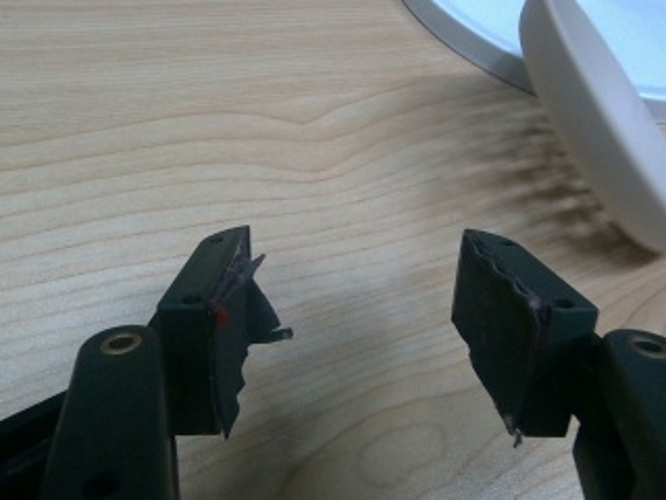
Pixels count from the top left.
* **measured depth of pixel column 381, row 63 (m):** 0.206
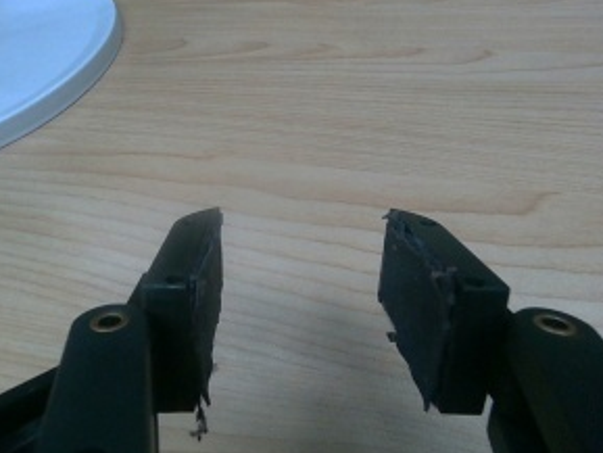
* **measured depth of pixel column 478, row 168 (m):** 0.189
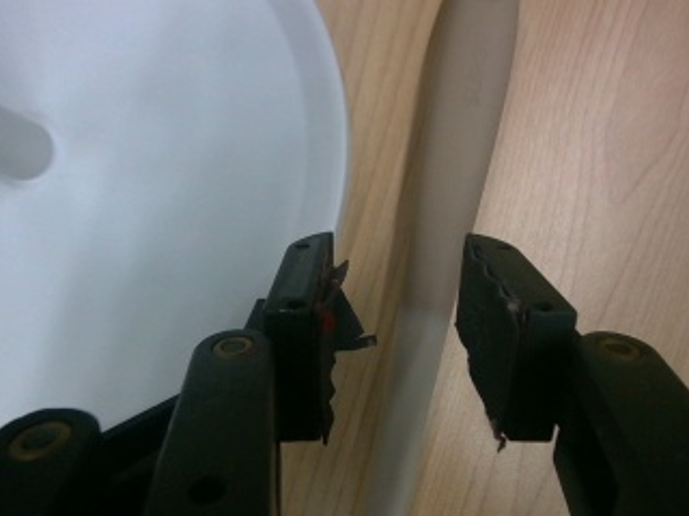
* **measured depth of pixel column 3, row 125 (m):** 0.136
